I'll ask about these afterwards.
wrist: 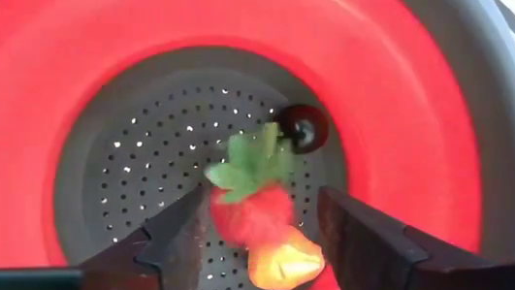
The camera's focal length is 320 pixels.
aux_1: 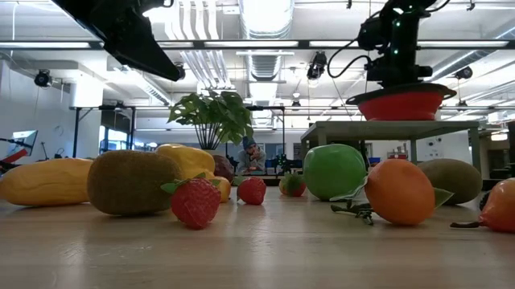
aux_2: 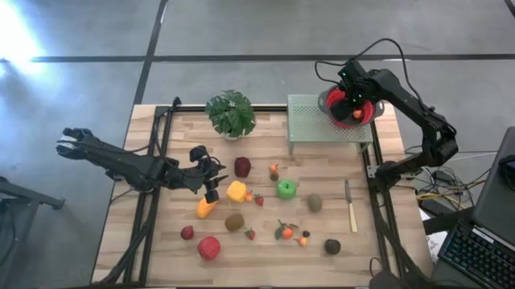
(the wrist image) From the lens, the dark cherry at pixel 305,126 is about 152 millimeters away.
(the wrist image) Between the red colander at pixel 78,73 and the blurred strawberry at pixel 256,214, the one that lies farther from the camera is the blurred strawberry.
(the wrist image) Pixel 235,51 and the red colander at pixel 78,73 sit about 65 millimeters from each other.
